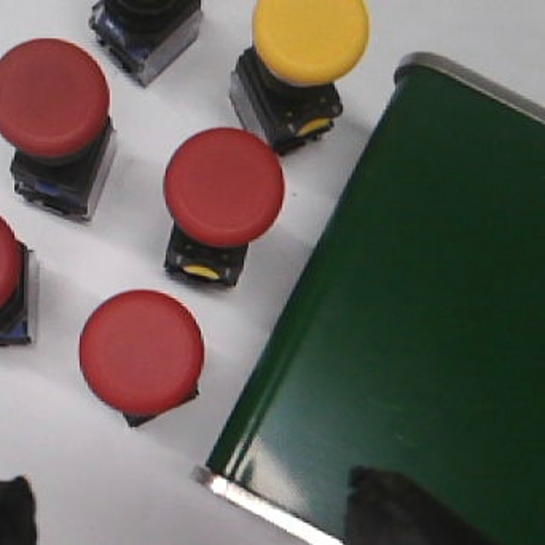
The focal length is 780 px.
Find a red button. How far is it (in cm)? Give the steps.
Location: (225, 176)
Opposite edges: (164, 187), (282, 187)
Size in the image = 282 - 164 = 118 px
Real size ≈ 3.7 cm
Distance from the camera = focal length · real size / size in the image = 780 · 3.7 / 118 = 24.5 cm
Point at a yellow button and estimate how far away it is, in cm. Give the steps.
Location: (309, 40)
Opposite edges: (254, 43), (367, 43)
Size in the image = 367 - 254 = 113 px
Real size ≈ 3.7 cm
Distance from the camera = focal length · real size / size in the image = 780 · 3.7 / 113 = 25.5 cm
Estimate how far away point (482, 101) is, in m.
0.259
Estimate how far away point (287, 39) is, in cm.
25.2
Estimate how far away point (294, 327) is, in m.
0.248
